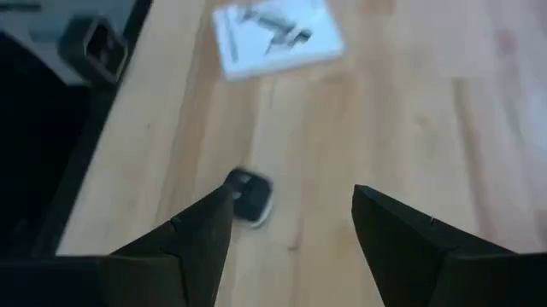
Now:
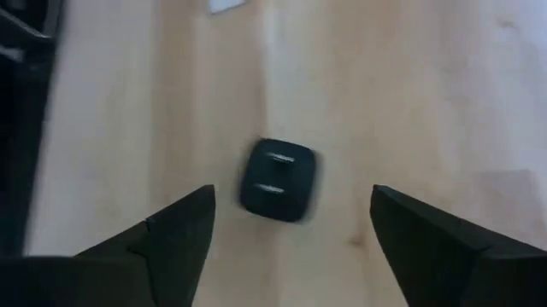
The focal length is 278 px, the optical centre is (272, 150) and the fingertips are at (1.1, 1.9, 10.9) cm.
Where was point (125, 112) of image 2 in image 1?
[155, 139]
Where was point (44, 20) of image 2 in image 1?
[115, 72]
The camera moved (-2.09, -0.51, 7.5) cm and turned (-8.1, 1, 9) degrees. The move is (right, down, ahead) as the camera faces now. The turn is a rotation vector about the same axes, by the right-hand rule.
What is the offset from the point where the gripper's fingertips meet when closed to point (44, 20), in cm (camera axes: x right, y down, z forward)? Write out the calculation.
Same point in image 1: (115, 72)
Lens distortion: small
Corrected for the turn = (115, 72) rotated by (8.1, -1, -9) degrees = (87, 55)
Shift in x = 87 - 44 = 43 px
Pixels from centre = 87 - 272 = -185 px
Depth = (focal length * move right - pixels from centre * move ahead) / shift = (278 * (-2.09) - (-185) * 7.5) / 43 = (-581.02 - (-1387.5)) / 43 = 806.48 / 43 = 18.8 cm
Right of the camera ≈ -15.7 cm
Down from the camera ≈ -8.9 cm
Offset = (right, down, depth) - fingertips = (-15.7, -8.9, 18.8) - (1.1, 1.9, 10.9) = (-16.8, -10.8, 7.9) cm
Is that point where the fingertips would close? no
